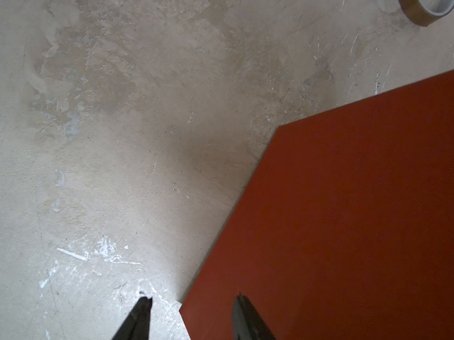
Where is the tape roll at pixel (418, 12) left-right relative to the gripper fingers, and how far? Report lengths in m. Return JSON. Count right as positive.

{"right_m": 0.286}

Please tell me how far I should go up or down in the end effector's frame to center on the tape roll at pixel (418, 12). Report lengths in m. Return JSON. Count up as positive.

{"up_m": 0.152}

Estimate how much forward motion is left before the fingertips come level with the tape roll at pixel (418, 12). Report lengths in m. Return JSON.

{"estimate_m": 0.277}

